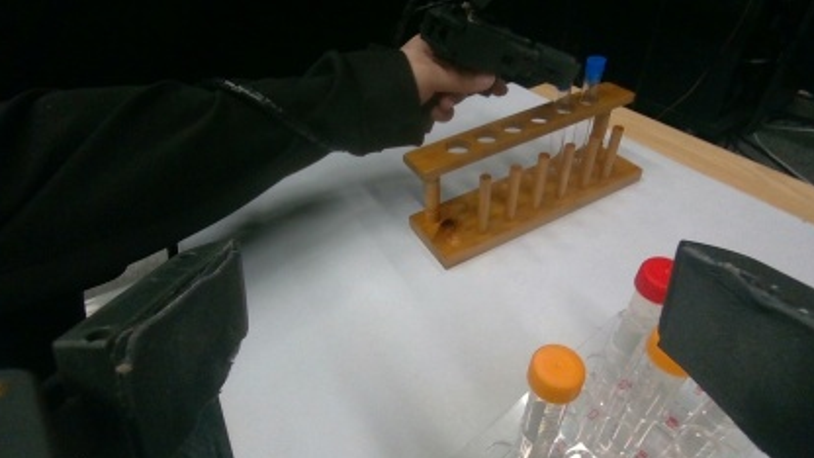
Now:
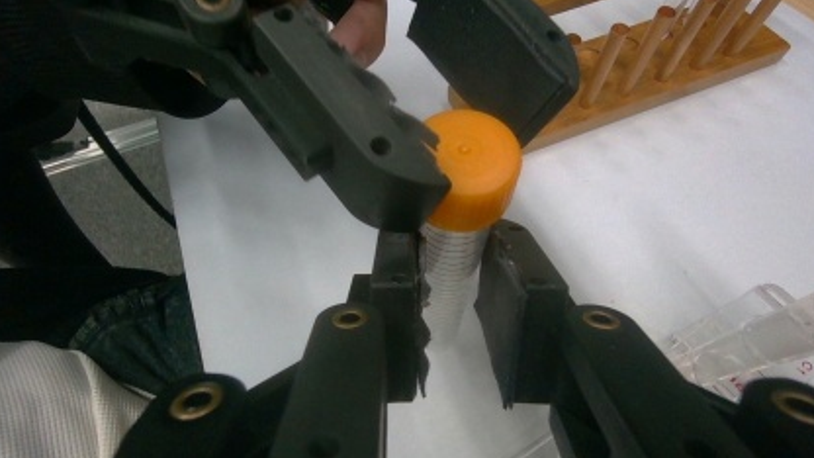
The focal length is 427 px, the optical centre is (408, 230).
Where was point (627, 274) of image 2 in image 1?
[556, 333]
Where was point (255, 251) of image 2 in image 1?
[269, 350]
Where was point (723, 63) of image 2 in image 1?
[600, 183]
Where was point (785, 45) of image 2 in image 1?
[638, 169]
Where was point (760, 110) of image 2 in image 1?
[633, 212]
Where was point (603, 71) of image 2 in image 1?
[513, 195]
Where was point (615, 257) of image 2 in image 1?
[546, 322]
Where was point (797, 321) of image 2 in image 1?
[629, 318]
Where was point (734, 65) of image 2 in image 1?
[608, 184]
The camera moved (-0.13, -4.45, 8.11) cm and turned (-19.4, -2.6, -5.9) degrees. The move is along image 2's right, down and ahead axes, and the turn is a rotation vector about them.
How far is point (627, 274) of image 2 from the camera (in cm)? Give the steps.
In image 1: (556, 333)
Lens distortion: small
Corrected for the turn = (556, 333) rotated by (19.4, 2.6, 5.9) degrees = (570, 202)
Parallax in y = 202 - 274 = -72 px
Pixels from centre = 202 - 230 = -28 px
Depth = (focal length * move down - pixels from centre * move ahead) / parallax = (427 * (-4.45) - (-28) * 8.11) / (-72) = (-1900.15 - (-227.08)) / (-72) = -1673.07 / (-72) = 23.2 cm
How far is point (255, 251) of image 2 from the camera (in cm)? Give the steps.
In image 1: (269, 350)
Lens distortion: small
Corrected for the turn = (269, 350) rotated by (19.4, 2.6, 5.9) degrees = (290, 189)
Parallax in y = 189 - 251 = -62 px
Pixels from centre = 189 - 230 = -41 px
Depth = (focal length * move down - pixels from centre * move ahead) / parallax = (427 * (-4.45) - (-41) * 8.11) / (-62) = (-1900.15 - (-332.51)) / (-62) = -1567.64 / (-62) = 25.3 cm
